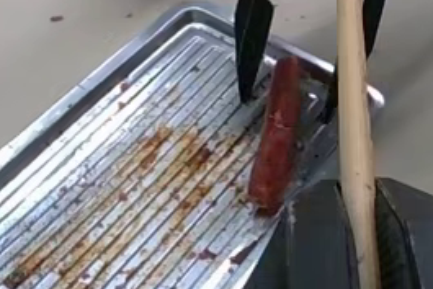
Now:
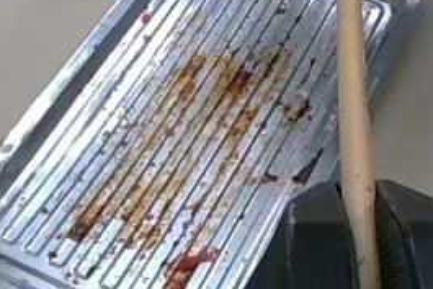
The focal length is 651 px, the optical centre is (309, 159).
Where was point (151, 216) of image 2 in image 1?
[87, 275]
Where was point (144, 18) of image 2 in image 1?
[123, 86]
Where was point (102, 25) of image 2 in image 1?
[81, 87]
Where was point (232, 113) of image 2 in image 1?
[187, 187]
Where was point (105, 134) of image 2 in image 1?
[62, 190]
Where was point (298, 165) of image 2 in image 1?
[237, 246]
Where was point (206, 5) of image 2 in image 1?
[184, 82]
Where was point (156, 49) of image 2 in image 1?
[127, 117]
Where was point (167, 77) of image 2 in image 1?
[133, 144]
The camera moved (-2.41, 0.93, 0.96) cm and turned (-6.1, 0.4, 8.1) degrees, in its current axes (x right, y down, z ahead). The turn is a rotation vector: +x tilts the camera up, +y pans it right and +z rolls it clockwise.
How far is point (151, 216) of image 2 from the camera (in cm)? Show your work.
In image 1: (87, 275)
Lens distortion: small
With the camera's turn undone = (87, 275) rotated by (6.1, -0.4, -8.1) degrees = (99, 235)
Disparity in x = 99 − 151 = -52 px
Pixels from centre = 99 − 309 = -210 px
Depth = (focal length × move right − pixels from centre × move ahead) / disparity = (651 × (-2.41) − (-210) × 0.96) / (-52) = (-1568.91 − (-201.6)) / (-52) = -1367.31 / (-52) = 26.3 cm
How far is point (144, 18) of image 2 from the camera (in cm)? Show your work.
In image 1: (123, 86)
Lens distortion: small
With the camera's turn undone = (123, 86) rotated by (6.1, -0.4, -8.1) degrees = (102, 43)
Disparity in x = 102 − 144 = -42 px
Pixels from centre = 102 − 309 = -207 px
Depth = (focal length × move right − pixels from centre × move ahead) / disparity = (651 × (-2.41) − (-207) × 0.96) / (-42) = (-1568.91 − (-198.72)) / (-42) = -1370.19 / (-42) = 32.6 cm
